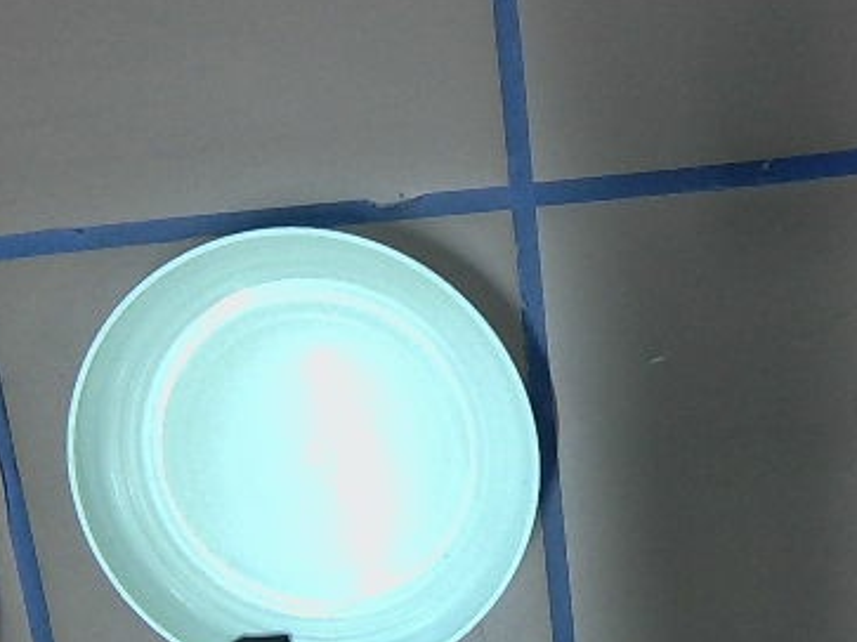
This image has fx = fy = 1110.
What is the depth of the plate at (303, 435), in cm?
45.3
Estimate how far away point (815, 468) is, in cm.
47.1
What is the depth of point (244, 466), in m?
0.47
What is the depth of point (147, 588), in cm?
47.2
